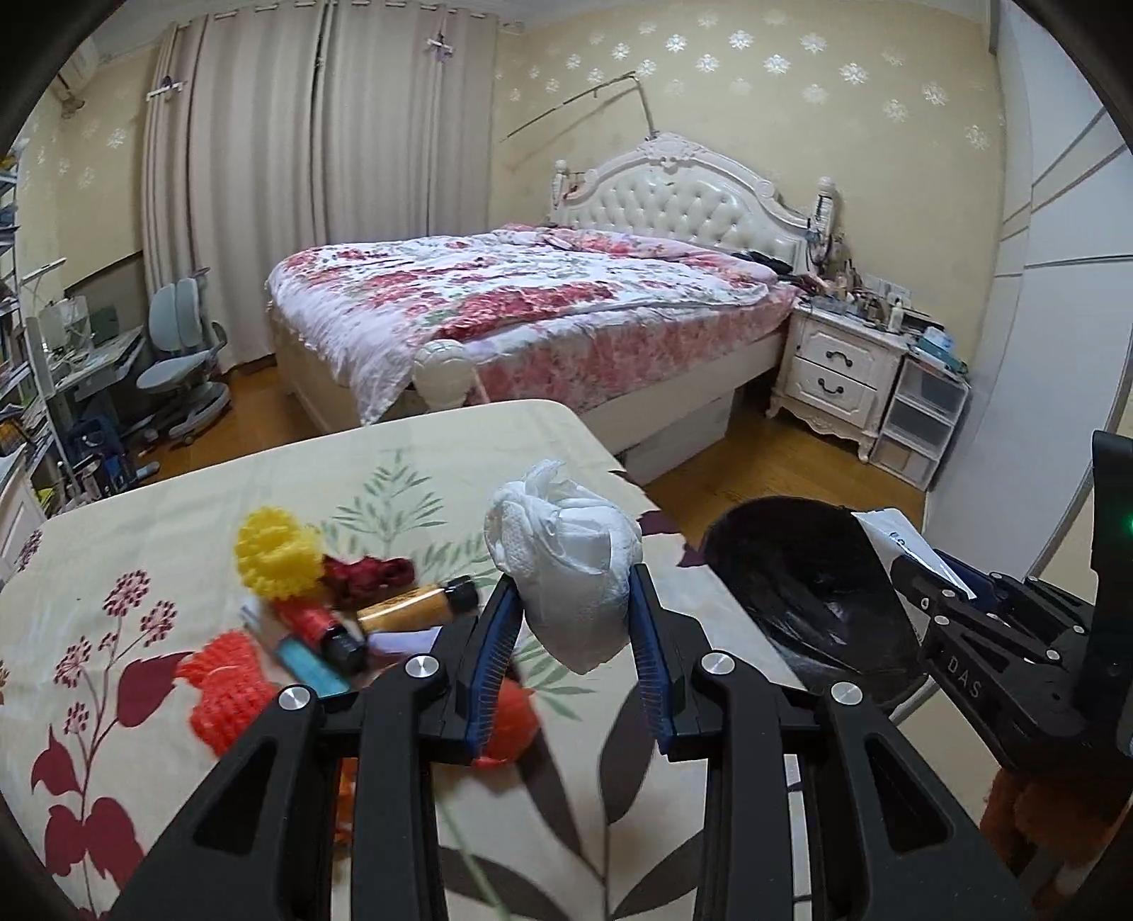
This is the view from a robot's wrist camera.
Query: Planning a pinch grasp on the white bag at pixel 564,542: how wide is it?
Result: Around 3.7 cm.
Query: What's nearer the camera in this picture, the white bag at pixel 564,542 or the flowered bedspread at pixel 367,305?
Result: The white bag.
Query: How long is the white bag at pixel 564,542, measured along its longest visible side?
Result: Around 5.7 cm.
Query: Compute the depth of the small brown bottle at pixel 430,606 in camera coordinates.
Result: Around 22.0 cm.
